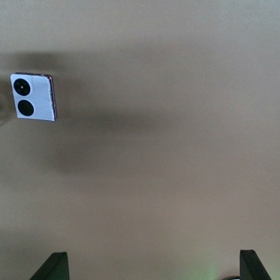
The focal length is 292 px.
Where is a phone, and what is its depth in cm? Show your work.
Location: (34, 95)
Edges: (30, 74), (36, 119)
Size in pixels = √((36 − 30)² + (119 − 74)²) = 45 px
Actual size ≈ 8.5 cm
Distance = focal length × actual size ÷ size in pixels = 292 × 8.5 ÷ 45 = 55.2 cm
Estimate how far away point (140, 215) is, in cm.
64.3
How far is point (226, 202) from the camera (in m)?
0.600
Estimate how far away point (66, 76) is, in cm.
52.6
